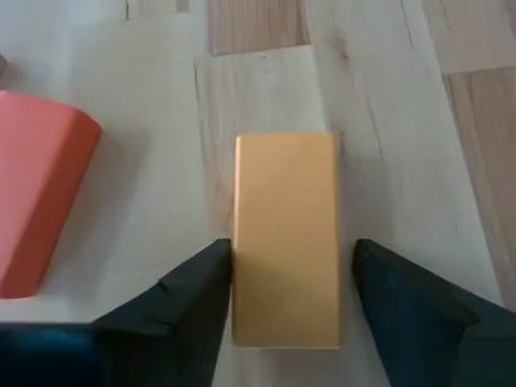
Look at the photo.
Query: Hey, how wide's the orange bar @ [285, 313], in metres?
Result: 0.029 m
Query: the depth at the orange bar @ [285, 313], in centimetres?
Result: 9.1 cm
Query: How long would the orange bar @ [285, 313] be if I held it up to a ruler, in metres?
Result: 0.058 m
